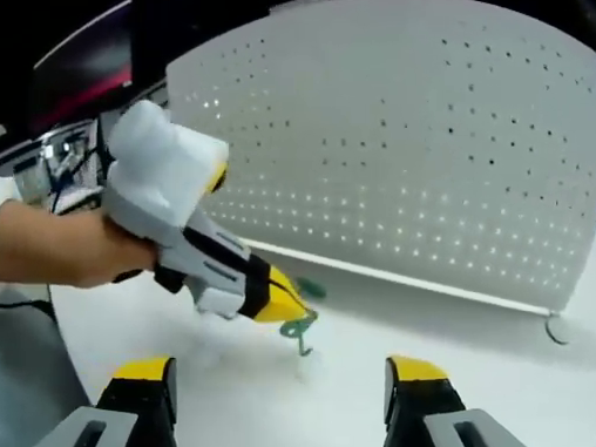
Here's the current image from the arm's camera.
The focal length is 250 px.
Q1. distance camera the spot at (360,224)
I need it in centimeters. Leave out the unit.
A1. 32.2

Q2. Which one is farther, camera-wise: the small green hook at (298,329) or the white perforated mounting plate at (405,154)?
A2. white perforated mounting plate

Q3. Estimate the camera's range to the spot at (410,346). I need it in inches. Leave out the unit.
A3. 8.6

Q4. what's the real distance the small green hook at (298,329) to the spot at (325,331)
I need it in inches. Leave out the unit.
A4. 1.8

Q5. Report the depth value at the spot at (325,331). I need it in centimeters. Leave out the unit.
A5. 25.0

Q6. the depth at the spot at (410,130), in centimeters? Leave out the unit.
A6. 24.5

